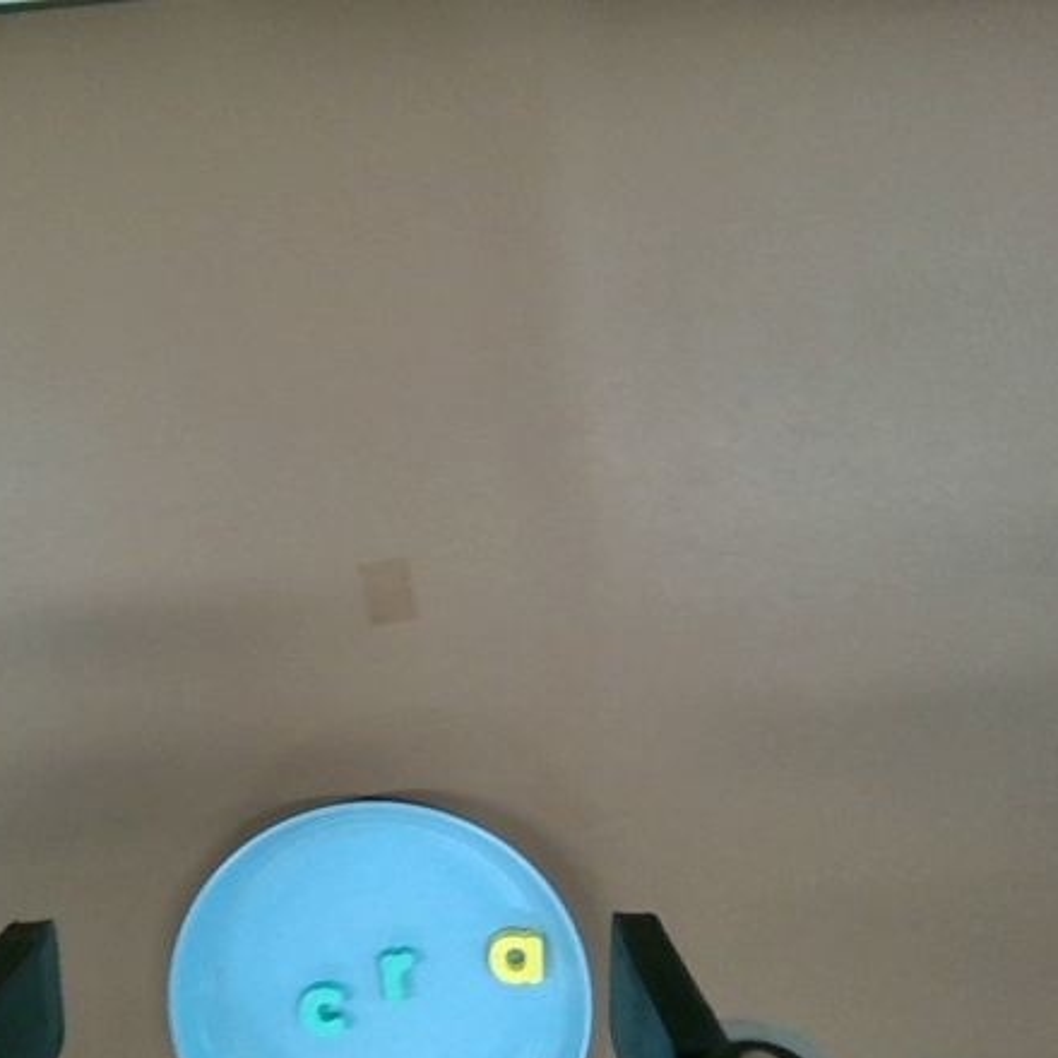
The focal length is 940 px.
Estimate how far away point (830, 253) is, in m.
0.423
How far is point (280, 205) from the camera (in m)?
0.433
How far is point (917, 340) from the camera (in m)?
0.424
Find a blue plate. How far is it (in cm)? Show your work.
Pixel: (378, 984)
Opposite edges: (171, 977), (587, 977)
Size in the image = 587 - 171 = 416 px
Real size ≈ 19.6 cm
Distance from the camera = focal length · real size / size in the image = 940 · 19.6 / 416 = 44.3 cm
